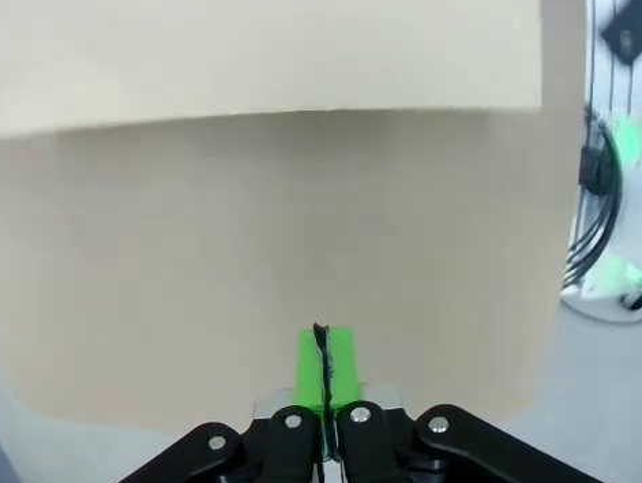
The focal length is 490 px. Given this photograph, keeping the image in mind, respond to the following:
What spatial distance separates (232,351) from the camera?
45.2 centimetres

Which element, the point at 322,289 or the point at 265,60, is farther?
the point at 322,289

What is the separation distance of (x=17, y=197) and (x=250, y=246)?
8.84 inches

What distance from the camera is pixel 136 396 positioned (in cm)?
47.6

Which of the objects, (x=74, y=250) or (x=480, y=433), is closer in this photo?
(x=480, y=433)

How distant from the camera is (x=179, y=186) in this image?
1.286 feet

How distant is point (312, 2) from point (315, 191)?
0.173 metres

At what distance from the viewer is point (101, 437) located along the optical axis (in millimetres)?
1663

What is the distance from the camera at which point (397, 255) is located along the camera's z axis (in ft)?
1.361

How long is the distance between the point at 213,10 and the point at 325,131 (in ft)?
0.491

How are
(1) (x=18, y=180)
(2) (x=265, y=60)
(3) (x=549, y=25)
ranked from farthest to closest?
(1) (x=18, y=180), (3) (x=549, y=25), (2) (x=265, y=60)

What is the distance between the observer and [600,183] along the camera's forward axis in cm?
50.0

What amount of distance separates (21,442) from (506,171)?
2.155 m

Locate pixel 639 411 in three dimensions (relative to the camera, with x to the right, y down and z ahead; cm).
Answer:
(102.8, 55.0, 129.0)

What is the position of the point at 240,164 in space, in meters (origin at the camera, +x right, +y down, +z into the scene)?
(-0.064, -0.061, 0.385)

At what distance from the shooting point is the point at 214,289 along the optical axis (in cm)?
42.7

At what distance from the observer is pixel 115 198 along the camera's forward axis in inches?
15.57

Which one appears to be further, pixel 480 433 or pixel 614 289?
pixel 614 289

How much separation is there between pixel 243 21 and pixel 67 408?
46.3cm

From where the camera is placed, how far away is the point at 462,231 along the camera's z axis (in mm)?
406

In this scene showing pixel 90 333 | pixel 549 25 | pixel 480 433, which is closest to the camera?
pixel 480 433

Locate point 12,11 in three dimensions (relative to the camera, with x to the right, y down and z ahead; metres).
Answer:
(-0.191, -0.143, 0.242)

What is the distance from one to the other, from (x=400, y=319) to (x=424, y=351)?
44 mm
